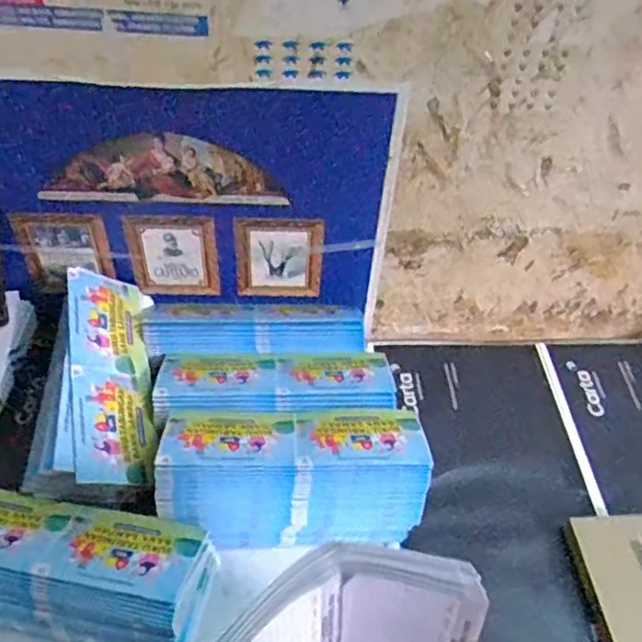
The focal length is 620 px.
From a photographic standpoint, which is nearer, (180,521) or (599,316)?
(180,521)

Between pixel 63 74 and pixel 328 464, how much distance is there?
1.762ft

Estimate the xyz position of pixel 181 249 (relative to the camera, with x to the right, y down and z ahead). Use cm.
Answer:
(-20.0, -10.2, 88.9)

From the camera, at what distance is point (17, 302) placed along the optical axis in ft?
2.981

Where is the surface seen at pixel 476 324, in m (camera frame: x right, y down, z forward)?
(0.255, 0.005, 1.016)

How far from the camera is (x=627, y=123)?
0.769 meters

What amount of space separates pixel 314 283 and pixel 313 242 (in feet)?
0.264

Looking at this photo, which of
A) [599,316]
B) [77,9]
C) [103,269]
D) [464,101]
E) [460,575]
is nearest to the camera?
[460,575]

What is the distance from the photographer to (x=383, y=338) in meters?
1.020

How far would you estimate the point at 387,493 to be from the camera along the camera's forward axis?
2.352 ft

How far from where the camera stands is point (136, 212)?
2.767 feet

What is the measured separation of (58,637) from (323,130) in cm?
64.6

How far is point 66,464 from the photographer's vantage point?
2.267ft

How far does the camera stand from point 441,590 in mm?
449

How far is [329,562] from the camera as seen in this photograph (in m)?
0.451

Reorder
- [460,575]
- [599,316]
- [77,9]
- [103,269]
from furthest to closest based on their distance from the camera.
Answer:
[599,316] > [103,269] > [77,9] > [460,575]

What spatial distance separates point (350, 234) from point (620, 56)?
0.389 metres

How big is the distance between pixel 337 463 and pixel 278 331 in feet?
0.778

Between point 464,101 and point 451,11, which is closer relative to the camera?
point 451,11

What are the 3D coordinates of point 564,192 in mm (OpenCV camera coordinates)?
(331, -174, 843)

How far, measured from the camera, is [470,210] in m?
0.855

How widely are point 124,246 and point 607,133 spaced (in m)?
0.664

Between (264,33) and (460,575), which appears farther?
(264,33)
